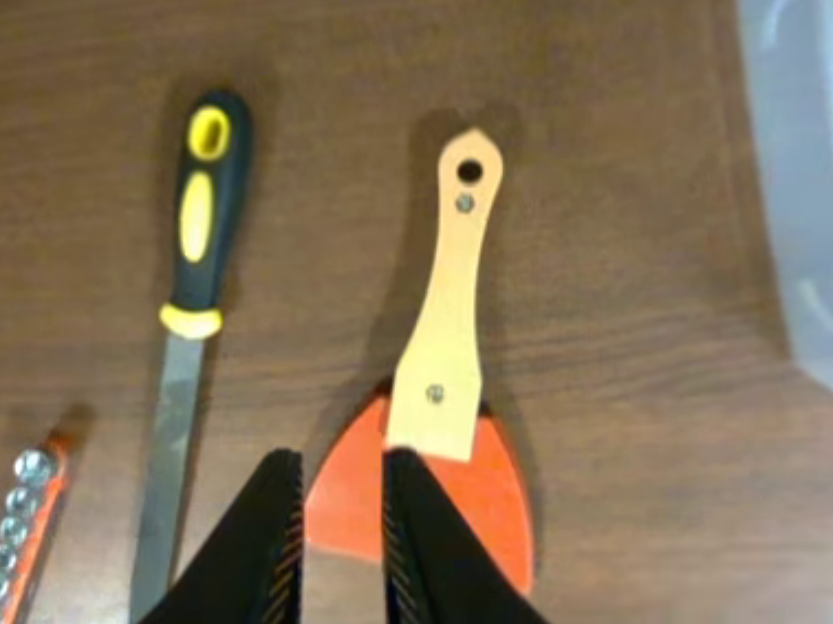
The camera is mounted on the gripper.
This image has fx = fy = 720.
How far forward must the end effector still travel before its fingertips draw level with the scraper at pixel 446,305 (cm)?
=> 16.9
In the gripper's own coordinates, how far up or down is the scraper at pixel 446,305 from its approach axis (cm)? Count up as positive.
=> -7.7
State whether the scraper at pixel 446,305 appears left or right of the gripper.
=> right
